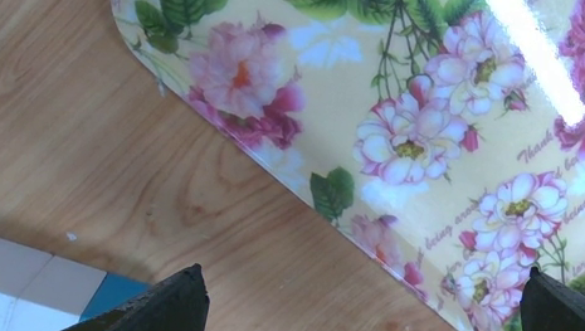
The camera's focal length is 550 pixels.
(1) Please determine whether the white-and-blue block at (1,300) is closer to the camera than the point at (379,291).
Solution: yes
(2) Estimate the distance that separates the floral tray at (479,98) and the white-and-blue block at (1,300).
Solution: approximately 17.0 centimetres
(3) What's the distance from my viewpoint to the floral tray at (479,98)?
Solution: approximately 19.0 centimetres
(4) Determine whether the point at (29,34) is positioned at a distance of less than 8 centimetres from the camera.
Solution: no
